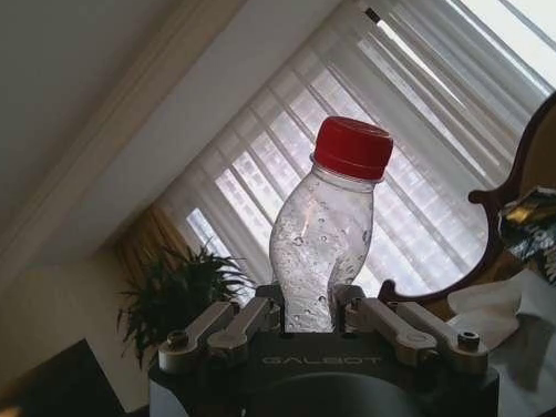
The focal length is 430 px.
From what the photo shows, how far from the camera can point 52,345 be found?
2.593 meters

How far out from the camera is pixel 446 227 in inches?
96.11

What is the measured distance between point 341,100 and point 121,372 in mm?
2197

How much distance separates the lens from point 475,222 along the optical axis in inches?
93.42

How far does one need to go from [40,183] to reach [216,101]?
1.121m

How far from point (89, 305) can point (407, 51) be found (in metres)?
2.587

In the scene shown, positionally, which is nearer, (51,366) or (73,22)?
(73,22)

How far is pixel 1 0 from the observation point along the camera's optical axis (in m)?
1.522

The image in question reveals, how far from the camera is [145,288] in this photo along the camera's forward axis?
2.310 meters

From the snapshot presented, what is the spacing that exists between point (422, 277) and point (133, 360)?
190.3cm

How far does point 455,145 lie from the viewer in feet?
7.922

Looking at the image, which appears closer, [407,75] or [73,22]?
[73,22]

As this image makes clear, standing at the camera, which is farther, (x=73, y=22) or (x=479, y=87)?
(x=479, y=87)

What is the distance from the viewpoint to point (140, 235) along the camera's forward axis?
3242mm

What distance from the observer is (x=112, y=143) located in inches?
91.27

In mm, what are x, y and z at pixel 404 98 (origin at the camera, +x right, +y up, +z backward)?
(752, 654, -2532)

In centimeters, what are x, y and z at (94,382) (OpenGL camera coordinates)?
(-98.1, -92.9, -235.6)
